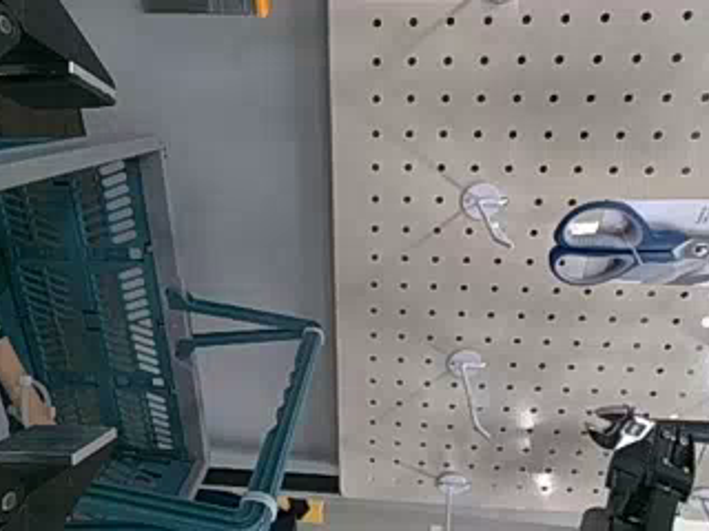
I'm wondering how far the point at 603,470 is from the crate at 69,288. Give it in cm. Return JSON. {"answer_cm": 58.1}
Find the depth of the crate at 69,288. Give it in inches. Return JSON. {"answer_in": 15.1}
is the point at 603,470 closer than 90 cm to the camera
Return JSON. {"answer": true}
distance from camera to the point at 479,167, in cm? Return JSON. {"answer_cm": 42.5}
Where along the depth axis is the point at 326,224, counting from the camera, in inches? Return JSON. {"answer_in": 19.4}
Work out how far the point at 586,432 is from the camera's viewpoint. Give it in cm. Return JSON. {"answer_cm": 53.0}
